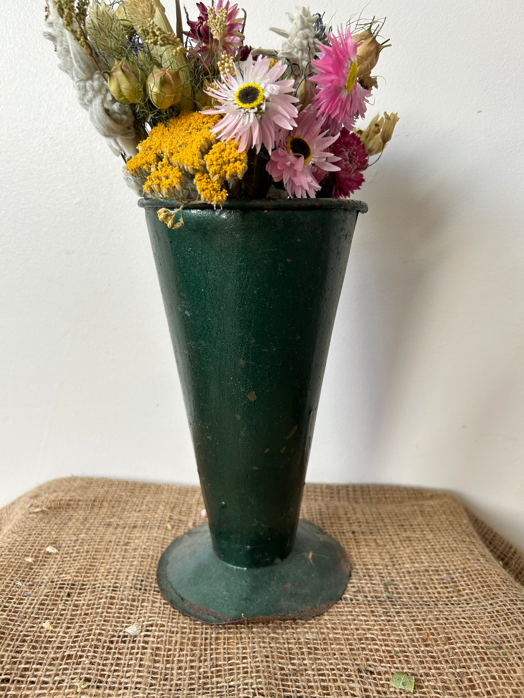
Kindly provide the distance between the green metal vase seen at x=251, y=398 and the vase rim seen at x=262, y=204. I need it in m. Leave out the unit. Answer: 0.121
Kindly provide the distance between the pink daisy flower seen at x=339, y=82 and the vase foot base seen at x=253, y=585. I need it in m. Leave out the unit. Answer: 0.331
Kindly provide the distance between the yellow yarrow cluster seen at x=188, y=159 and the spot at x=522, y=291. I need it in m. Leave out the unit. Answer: 0.329
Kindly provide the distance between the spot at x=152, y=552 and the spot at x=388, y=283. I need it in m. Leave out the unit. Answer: 0.291
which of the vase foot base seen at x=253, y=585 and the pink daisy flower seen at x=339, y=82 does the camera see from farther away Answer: vase foot base
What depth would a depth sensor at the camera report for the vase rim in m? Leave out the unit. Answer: 0.366
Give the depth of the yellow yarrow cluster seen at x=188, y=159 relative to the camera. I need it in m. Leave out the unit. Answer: 0.343
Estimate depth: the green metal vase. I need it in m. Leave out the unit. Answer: 0.414
